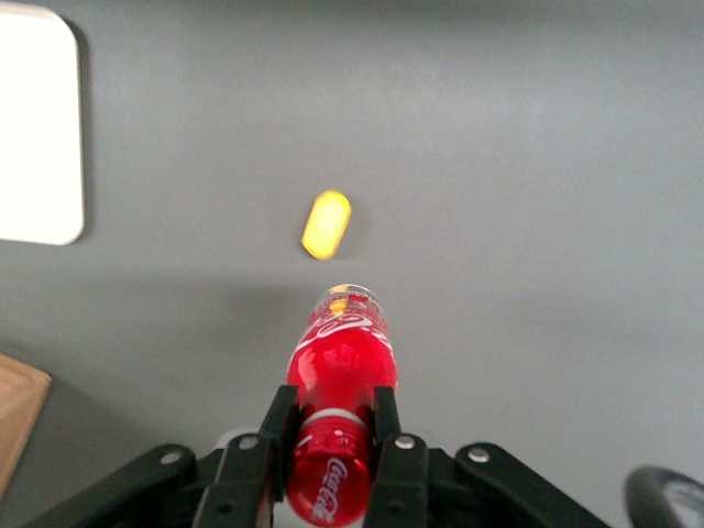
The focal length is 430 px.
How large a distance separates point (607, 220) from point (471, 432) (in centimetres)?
34.9

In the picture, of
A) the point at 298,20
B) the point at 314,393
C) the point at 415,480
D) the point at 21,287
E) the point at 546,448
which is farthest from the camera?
the point at 546,448

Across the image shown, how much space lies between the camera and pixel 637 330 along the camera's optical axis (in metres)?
0.586

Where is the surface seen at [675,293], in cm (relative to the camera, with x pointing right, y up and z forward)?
(43.7, -3.9, 57.5)

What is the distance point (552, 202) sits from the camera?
541 millimetres

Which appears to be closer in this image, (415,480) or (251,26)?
(415,480)

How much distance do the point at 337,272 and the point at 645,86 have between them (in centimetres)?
44.3

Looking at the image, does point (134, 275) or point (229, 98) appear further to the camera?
point (134, 275)

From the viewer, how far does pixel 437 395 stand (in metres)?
0.600

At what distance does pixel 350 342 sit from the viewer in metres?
0.177

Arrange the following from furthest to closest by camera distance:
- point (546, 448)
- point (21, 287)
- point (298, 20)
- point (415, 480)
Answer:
point (546, 448) → point (21, 287) → point (298, 20) → point (415, 480)

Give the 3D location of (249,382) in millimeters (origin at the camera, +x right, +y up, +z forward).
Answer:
(-150, -163, 587)

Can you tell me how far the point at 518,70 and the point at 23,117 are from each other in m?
0.593

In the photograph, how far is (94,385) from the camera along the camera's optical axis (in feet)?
1.908

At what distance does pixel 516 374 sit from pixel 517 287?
0.128 metres

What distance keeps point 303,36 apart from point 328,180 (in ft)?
0.549

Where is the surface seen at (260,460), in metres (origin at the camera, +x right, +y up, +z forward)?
(-0.024, -0.048, 0.103)

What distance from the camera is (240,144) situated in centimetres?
51.5

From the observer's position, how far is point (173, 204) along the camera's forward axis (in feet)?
1.735

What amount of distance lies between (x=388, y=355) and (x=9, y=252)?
1.906 ft

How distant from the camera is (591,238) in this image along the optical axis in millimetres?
554

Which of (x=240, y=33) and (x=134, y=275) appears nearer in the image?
(x=240, y=33)

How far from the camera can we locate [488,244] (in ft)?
1.810
